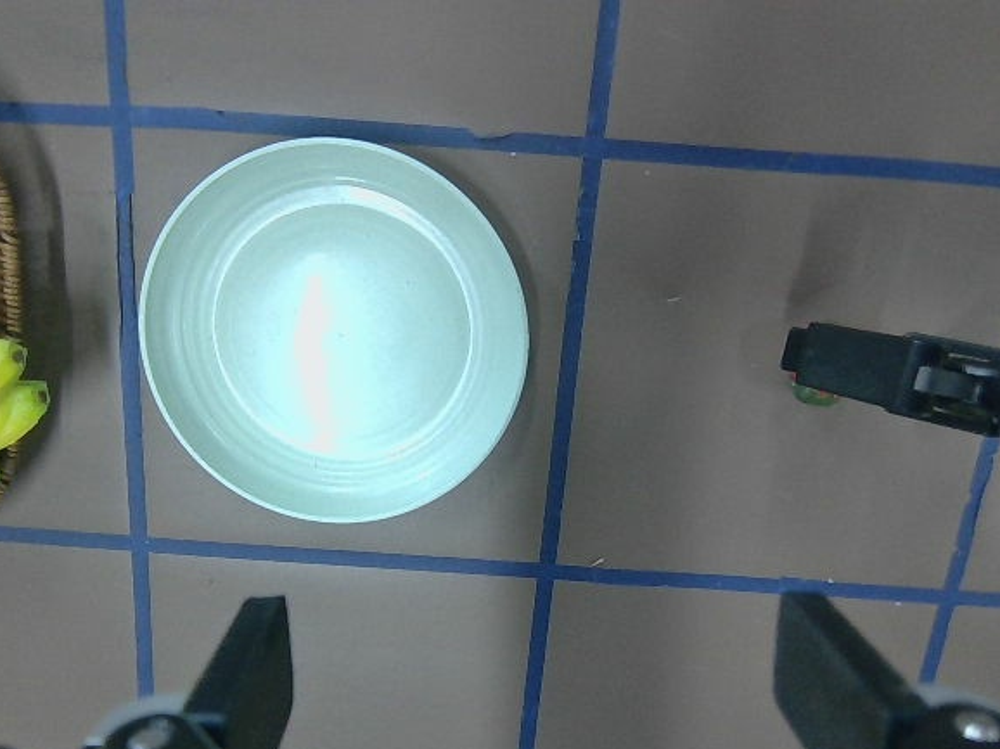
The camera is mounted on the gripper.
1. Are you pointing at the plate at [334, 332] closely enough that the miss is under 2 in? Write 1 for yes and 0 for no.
0
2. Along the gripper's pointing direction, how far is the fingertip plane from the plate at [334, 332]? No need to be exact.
28 cm
